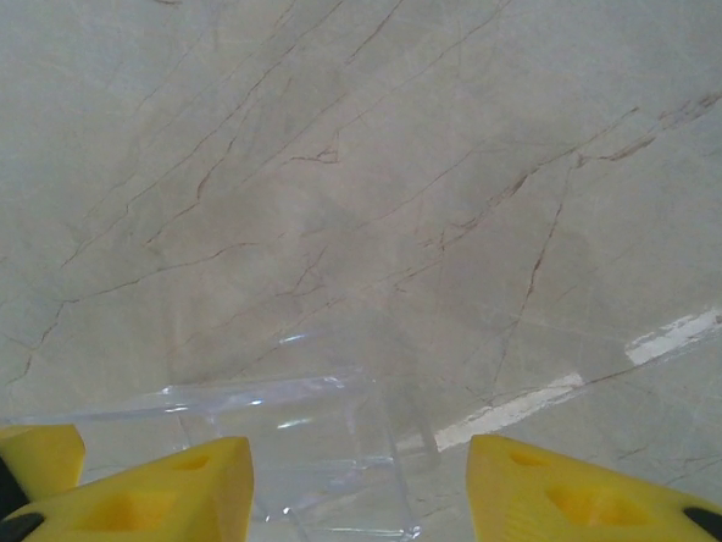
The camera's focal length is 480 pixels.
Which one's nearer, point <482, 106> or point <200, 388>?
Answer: point <482, 106>
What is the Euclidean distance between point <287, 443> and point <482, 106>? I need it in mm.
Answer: 145
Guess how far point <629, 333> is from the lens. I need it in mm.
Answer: 148
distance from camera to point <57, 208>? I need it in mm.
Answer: 203
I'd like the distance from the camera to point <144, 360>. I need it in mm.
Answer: 207
